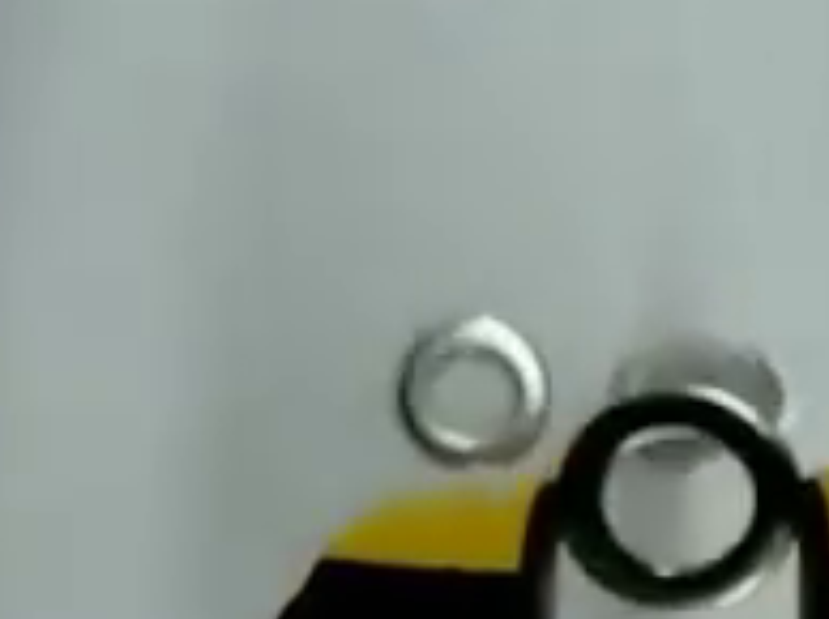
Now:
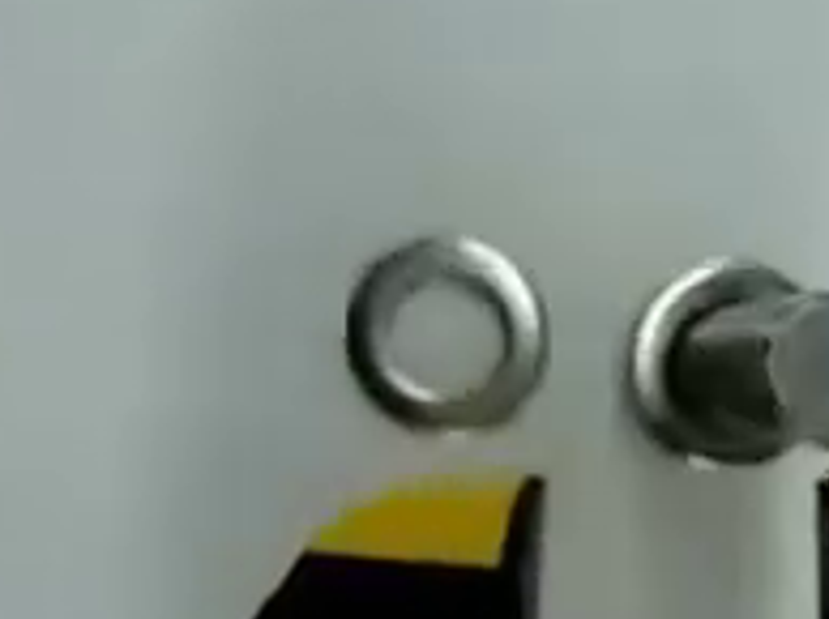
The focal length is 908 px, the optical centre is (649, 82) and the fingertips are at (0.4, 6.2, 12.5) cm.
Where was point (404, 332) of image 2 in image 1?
[441, 397]
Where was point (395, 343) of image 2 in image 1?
[435, 405]
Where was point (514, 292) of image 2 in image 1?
[524, 361]
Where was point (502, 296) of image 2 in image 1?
[515, 365]
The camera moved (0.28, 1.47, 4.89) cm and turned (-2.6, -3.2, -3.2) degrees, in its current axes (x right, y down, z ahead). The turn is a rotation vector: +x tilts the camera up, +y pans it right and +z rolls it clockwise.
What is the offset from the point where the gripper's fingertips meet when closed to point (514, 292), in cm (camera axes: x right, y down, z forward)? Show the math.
Match in image 1: (524, 361)
Lens distortion: too large to triangulate
Estimated depth ≈ 16.0 cm
Right of the camera = (x - centre x) * depth / focal length = (514 - 649) * 16.0 / 908 = -2.4 cm
Down from the camera = (y - centre y) * depth / focal length = (292 - 82) * 16.0 / 908 = 3.7 cm
Offset = (right, down, depth) - fingertips = (-2.4, 3.7, 16.0) - (0.4, 6.2, 12.5) = (-2.8, -2.5, 3.5) cm
Between the fingers? no
